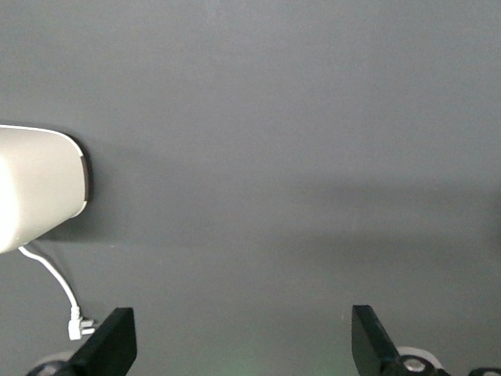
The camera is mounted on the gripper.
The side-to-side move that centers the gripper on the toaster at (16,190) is 26.7 centimetres to the left.
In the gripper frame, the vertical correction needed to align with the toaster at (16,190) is 3.9 centimetres up.
